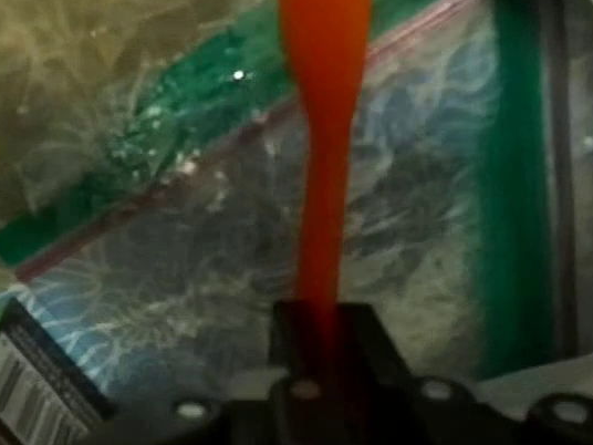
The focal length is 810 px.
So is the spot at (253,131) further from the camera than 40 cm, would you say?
No
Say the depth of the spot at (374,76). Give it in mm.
About 174 mm
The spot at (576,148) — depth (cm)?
About 18.4 cm
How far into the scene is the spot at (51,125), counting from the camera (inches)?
About 6.7 in
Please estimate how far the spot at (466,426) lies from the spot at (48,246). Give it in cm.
About 10.3 cm
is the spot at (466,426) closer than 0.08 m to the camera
No
